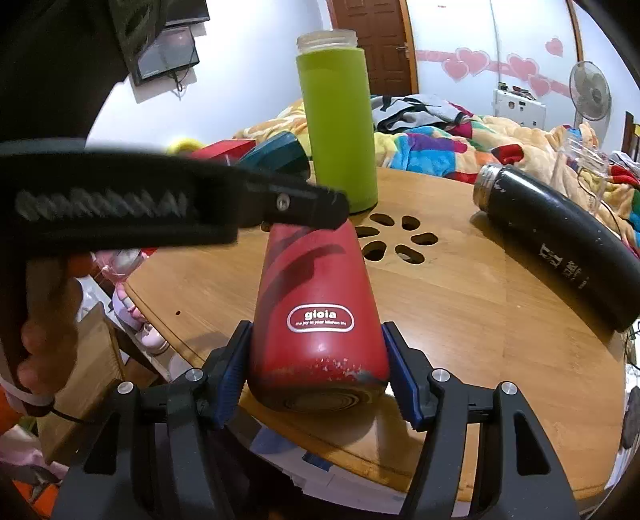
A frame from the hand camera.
Prompt: Estimate how far from the lens pixel (x=393, y=430) is. Use inches. Number only.
Response: 4.0

Prompt: Distance of pixel (x=314, y=79) from the lens, in inches? Number only.
Response: 6.4

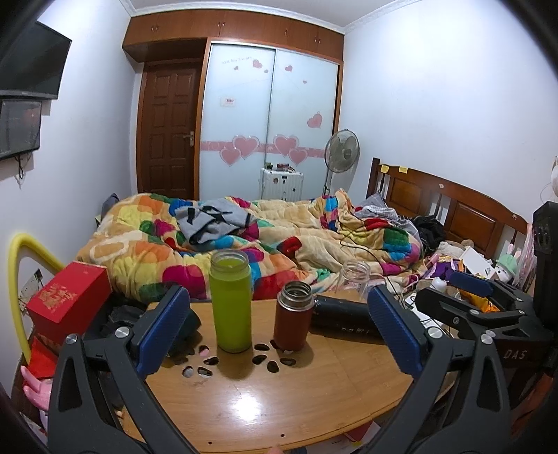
Prompt: Estimate how far from the lens pixel (x=420, y=203) is. Use inches. Number only.
Response: 50.5

Prompt: Distance of pixel (x=190, y=130) from the lens, in inches? Number only.
Response: 93.6

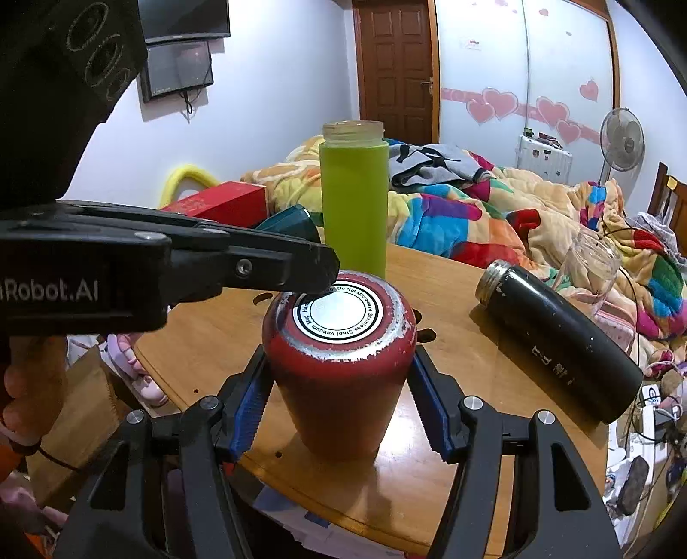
Prompt: Estimate how far from the lens pixel (x=321, y=75) is. Use inches. Number only.
Response: 72.4

Prompt: Distance of pixel (x=438, y=416) from the lens, in inches? Number only.
Response: 2.8

